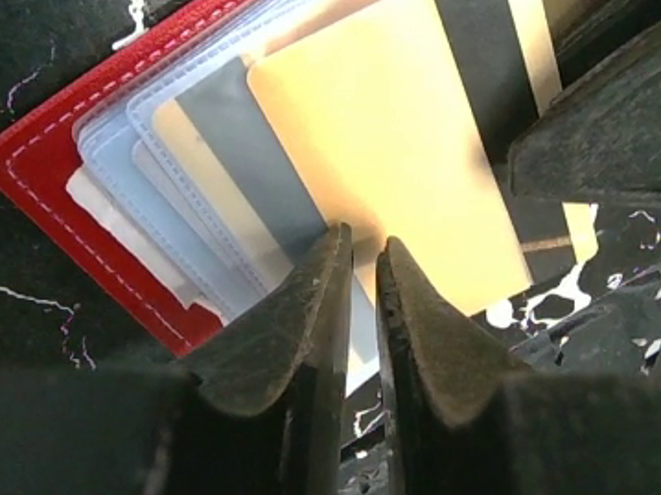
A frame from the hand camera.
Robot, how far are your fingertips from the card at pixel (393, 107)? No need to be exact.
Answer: 3 centimeters from the fingertips.
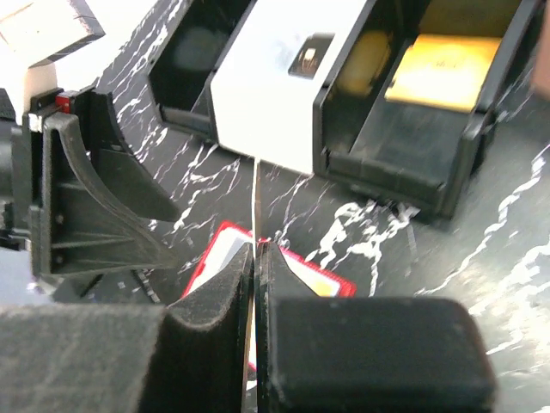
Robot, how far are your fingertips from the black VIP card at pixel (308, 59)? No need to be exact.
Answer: 30 centimeters from the fingertips.
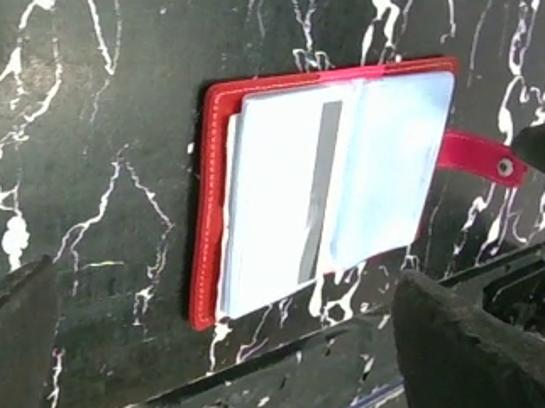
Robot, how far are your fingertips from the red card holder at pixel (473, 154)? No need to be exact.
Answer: 24 centimeters from the fingertips.
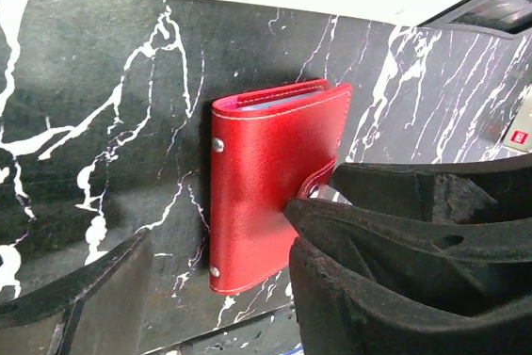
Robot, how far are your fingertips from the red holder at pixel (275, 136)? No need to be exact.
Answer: 5 centimeters from the fingertips.
